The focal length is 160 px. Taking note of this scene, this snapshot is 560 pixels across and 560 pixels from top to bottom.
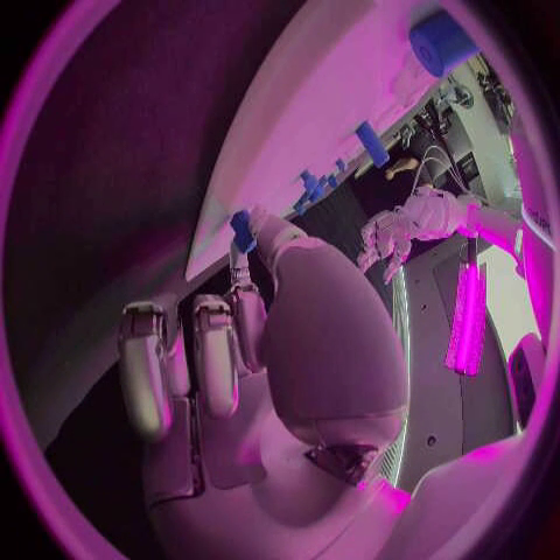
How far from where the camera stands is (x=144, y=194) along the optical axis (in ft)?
0.17

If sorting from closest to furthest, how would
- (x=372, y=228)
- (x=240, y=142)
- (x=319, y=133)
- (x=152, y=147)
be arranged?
1. (x=152, y=147)
2. (x=240, y=142)
3. (x=319, y=133)
4. (x=372, y=228)

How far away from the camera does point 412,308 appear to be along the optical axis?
1.82 metres

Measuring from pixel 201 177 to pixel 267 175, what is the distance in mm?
40

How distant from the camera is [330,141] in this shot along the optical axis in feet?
0.35

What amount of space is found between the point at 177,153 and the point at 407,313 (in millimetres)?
2696

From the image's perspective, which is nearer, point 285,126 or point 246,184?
point 285,126

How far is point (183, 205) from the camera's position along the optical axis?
0.08 metres

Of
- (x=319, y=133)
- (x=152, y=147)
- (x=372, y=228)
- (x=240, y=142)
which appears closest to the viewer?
(x=152, y=147)

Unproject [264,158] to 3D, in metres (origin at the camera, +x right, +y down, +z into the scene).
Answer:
(-0.005, -0.048, 0.068)

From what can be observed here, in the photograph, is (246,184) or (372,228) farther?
(372,228)

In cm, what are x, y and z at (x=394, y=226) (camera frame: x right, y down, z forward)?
(27.6, -10.0, 29.7)

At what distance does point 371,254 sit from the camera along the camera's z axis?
33.7 centimetres

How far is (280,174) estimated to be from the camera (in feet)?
0.34

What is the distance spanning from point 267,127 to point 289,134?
0.02 meters

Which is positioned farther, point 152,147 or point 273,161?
point 273,161

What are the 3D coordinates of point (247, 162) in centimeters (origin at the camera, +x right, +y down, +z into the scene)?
(-1.3, -4.5, 6.6)

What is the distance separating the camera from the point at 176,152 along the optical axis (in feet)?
0.16

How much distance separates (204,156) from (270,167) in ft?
0.12

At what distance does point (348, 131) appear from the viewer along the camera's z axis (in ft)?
0.34

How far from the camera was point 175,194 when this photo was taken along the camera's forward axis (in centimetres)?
6.7

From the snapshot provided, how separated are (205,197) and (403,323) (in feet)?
8.39
